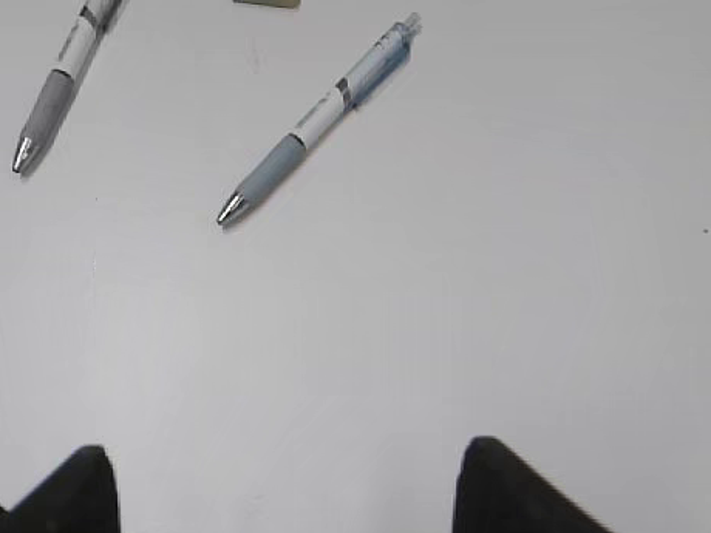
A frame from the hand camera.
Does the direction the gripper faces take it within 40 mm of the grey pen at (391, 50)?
no
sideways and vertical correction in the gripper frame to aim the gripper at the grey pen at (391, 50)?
right 55 mm, then up 50 mm
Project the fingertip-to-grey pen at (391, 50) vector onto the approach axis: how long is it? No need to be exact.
288 mm
